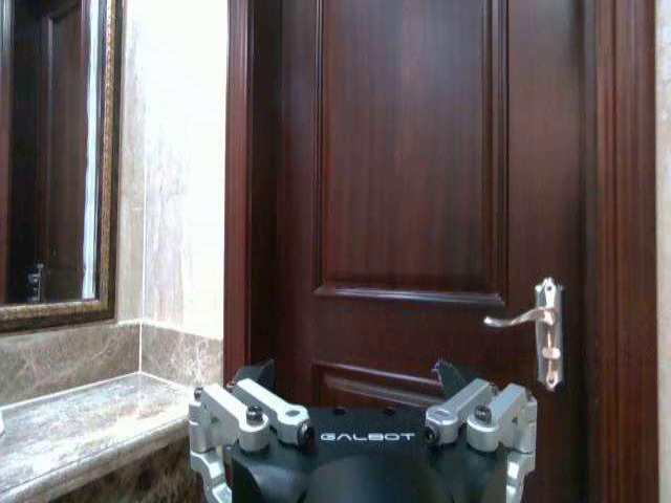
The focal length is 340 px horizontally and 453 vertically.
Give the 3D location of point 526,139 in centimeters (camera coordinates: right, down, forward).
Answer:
(35.3, -16.2, 63.4)

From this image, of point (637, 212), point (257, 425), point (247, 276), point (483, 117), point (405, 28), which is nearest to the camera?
point (257, 425)

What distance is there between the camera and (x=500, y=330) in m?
0.645

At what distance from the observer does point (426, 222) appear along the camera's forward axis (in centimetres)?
73.3

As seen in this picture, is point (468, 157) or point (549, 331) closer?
point (549, 331)

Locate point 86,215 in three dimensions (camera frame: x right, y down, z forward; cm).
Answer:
(-88.3, -10.4, 117.8)

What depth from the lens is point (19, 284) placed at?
1.598 meters

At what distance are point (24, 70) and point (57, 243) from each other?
2.164 feet

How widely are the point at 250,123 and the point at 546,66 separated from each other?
0.652 m

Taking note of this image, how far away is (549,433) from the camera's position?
0.597 meters

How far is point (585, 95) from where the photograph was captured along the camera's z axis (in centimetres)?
54.5

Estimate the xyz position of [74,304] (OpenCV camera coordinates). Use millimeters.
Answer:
(-698, 99, 890)

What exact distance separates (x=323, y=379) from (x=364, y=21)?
2.191 feet

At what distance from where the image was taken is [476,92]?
686mm

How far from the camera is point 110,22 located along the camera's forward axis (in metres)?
0.976

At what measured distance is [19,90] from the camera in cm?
161.4

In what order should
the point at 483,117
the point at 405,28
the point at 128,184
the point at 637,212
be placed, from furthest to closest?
the point at 128,184 → the point at 405,28 → the point at 483,117 → the point at 637,212

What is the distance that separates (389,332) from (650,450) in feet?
1.450

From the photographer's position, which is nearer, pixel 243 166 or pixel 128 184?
pixel 243 166

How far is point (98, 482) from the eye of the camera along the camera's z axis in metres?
0.639

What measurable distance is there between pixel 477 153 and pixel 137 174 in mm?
1002

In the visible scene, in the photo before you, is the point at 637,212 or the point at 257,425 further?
the point at 637,212

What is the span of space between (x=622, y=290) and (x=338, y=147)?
1.974ft
